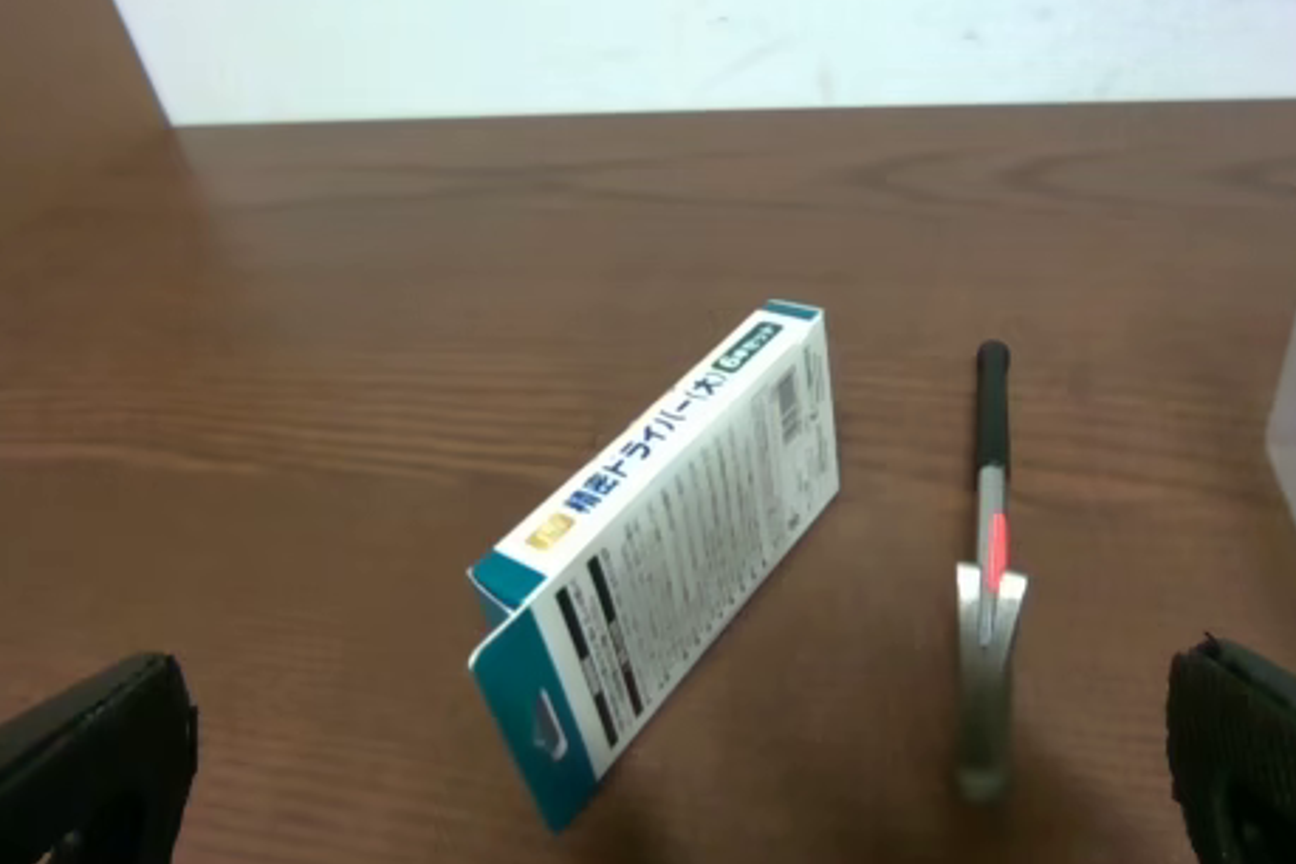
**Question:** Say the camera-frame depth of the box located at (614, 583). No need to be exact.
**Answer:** The box located at (614, 583) has a depth from the camera of 0.23 m.

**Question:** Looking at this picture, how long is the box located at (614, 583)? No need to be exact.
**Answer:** At its longest, the box located at (614, 583) measures roughly 0.15 m.

